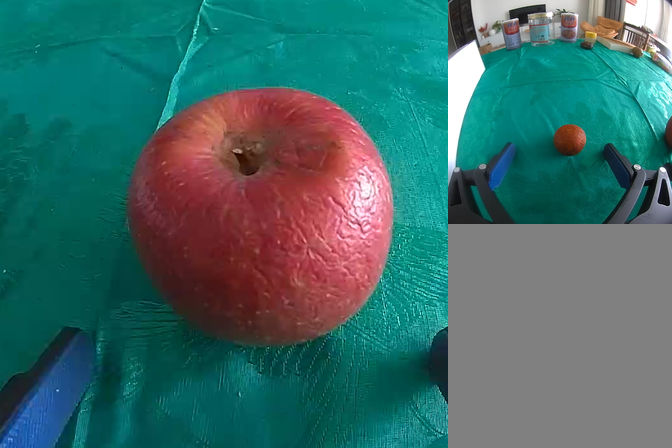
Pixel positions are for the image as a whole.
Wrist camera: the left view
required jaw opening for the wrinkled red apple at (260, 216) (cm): 6.0
